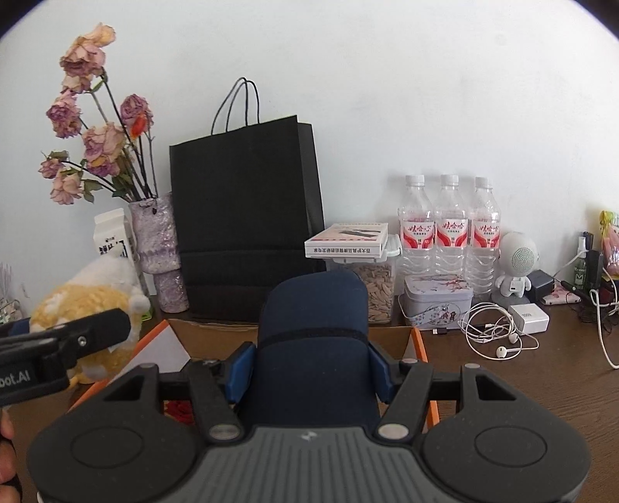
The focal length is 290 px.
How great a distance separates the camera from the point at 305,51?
1.345 ft

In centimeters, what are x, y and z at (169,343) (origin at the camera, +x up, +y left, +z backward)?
(-8.9, 19.6, -36.1)

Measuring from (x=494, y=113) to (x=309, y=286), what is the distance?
1.648 ft

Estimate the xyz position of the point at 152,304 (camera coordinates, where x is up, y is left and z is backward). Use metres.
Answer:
(-0.055, 0.354, -0.578)

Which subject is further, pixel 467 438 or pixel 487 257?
pixel 487 257

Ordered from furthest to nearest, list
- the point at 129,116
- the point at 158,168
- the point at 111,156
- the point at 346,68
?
the point at 158,168 > the point at 346,68 > the point at 111,156 > the point at 129,116

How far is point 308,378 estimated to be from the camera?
114 millimetres

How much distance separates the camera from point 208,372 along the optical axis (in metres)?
0.088

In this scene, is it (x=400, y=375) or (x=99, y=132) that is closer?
(x=400, y=375)

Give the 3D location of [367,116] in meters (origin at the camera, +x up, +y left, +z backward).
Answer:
(0.286, -0.101, -0.440)

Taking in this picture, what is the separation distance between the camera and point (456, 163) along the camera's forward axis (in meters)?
0.435

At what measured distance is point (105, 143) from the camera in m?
0.347

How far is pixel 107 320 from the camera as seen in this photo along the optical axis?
4.73 inches

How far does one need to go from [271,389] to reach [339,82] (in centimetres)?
50.8

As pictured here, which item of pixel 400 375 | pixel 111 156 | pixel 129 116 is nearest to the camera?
pixel 400 375

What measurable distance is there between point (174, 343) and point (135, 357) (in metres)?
0.075

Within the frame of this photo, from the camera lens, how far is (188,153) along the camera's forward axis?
16.93 inches

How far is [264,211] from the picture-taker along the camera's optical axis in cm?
42.8

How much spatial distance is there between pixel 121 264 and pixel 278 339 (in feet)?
0.512

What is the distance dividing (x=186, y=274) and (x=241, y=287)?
0.392 ft

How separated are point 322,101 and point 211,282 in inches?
15.13

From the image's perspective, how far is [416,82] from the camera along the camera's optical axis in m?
0.395

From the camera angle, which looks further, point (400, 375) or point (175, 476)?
point (400, 375)
